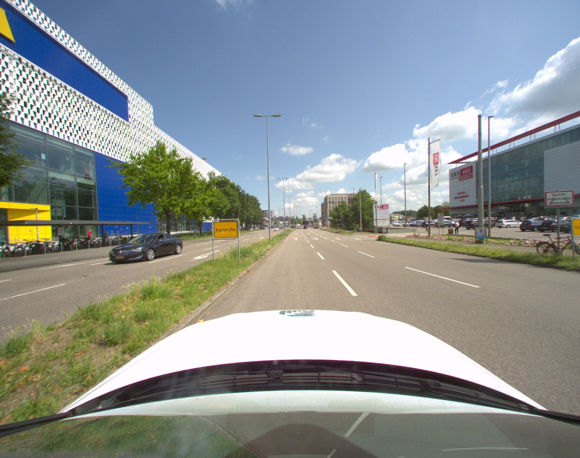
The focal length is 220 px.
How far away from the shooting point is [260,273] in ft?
23.1

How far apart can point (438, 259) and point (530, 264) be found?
2.95m

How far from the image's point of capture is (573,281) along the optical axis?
5.81 metres

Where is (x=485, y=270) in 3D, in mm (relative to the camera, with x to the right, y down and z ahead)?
(6487, 1446, 7353)

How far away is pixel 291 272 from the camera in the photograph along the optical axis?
278 inches

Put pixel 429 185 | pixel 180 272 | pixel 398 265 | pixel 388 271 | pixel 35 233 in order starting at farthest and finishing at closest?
pixel 35 233 → pixel 429 185 → pixel 398 265 → pixel 388 271 → pixel 180 272

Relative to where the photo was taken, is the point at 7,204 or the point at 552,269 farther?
the point at 7,204

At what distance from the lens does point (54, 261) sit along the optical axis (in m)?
12.8

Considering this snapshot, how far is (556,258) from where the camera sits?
8.41 meters

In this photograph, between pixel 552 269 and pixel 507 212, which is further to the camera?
pixel 507 212

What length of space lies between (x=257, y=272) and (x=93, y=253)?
1731cm

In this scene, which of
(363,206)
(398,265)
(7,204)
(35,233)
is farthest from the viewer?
(363,206)

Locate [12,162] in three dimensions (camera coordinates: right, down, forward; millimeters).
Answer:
(-15560, -3561, 11975)

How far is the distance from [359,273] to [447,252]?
9.03 meters

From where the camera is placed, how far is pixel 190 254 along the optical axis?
13.2m

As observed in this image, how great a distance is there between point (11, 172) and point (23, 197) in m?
35.1

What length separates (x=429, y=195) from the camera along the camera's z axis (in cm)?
2442

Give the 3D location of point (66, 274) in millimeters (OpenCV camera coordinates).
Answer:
(-8356, 1702, 7961)

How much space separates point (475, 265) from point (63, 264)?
65.9 ft

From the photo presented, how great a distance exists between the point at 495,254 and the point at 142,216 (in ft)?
197

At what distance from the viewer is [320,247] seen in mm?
16386

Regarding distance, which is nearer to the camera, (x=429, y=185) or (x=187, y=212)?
(x=429, y=185)

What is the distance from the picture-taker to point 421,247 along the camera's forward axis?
1611cm
